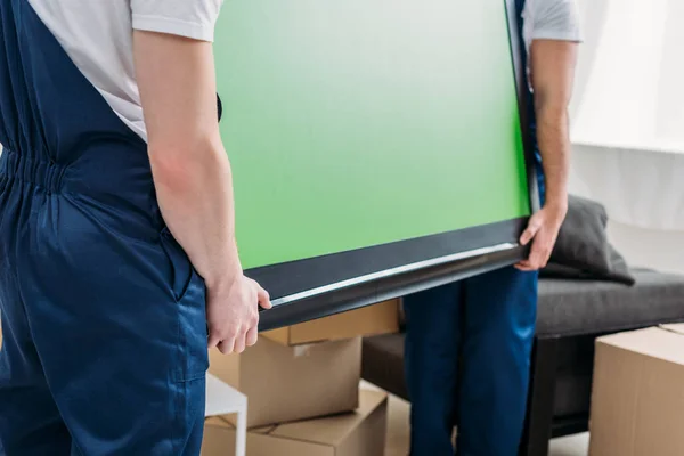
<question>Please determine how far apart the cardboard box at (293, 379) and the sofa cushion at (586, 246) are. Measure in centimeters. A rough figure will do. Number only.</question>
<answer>92</answer>
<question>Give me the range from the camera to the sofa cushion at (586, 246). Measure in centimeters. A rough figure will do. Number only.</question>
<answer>365</answer>
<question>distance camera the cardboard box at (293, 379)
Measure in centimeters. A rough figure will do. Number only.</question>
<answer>330</answer>
